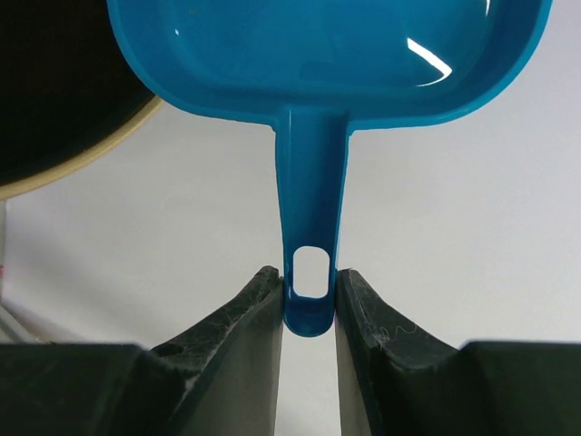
Q: Checking: how far is the spot at pixel column 50, row 24 from my camera right now? A rough figure will do. Use a full sentence.
A: In this image, the depth of the spot at pixel column 50, row 24 is roughly 20 centimetres.
Q: Checking: how far is the spot at pixel column 114, row 315 from my camera right now? A rough figure will do. Use a full sentence.
A: In this image, the depth of the spot at pixel column 114, row 315 is roughly 42 centimetres.
Q: Checking: how far is the spot at pixel column 36, row 16 from my camera right now? A rough figure will do. Use a full sentence.
A: In this image, the depth of the spot at pixel column 36, row 16 is roughly 21 centimetres.
Q: Checking: how far is the spot at pixel column 289, row 256 from my camera right now? A rough figure will do. Use a full sentence.
A: In this image, the depth of the spot at pixel column 289, row 256 is roughly 13 centimetres.
Q: Checking: how far is the spot at pixel column 34, row 275 from my camera right now? A rough figure will do. Use a full sentence.
A: In this image, the depth of the spot at pixel column 34, row 275 is roughly 47 centimetres.
